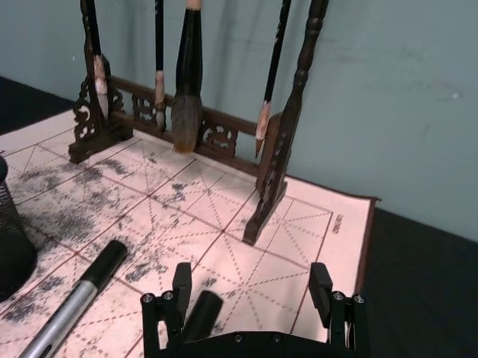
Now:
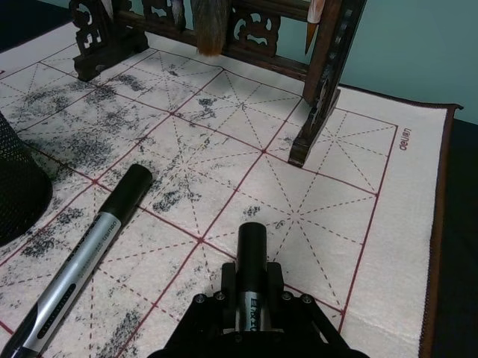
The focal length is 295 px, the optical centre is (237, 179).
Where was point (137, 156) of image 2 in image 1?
[116, 232]
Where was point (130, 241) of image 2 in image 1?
[103, 307]
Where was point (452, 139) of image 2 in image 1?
[374, 225]
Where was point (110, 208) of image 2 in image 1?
[90, 277]
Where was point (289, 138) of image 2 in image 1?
[245, 220]
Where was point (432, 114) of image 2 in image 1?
[359, 204]
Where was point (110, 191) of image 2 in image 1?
[89, 262]
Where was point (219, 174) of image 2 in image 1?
[184, 249]
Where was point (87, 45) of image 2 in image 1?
[82, 135]
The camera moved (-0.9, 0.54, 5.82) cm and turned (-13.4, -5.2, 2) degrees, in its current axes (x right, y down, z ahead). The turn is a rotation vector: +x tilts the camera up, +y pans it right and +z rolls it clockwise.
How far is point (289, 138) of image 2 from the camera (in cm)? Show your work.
In image 1: (245, 220)
Lens distortion: small
With the camera's turn undone = (245, 220) rotated by (13.4, 5.2, -2) degrees = (272, 150)
Shift in x = 272 - 289 = -17 px
Pixels from centre = 272 - 237 = 35 px
Depth = (focal length · move right - pixels from centre · move ahead) / shift = (295 · (-0.9) - 35 · 5.82) / (-17) = (-265.5 - 203.7) / (-17) = -469.2 / (-17) = 27.6 cm
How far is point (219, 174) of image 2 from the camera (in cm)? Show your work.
In image 1: (184, 249)
Lens distortion: small
With the camera's turn undone = (184, 249) rotated by (13.4, 5.2, -2) degrees = (214, 180)
Shift in y = 180 - 174 = 6 px, too small to triangulate
Depth ≈ 23.5 cm
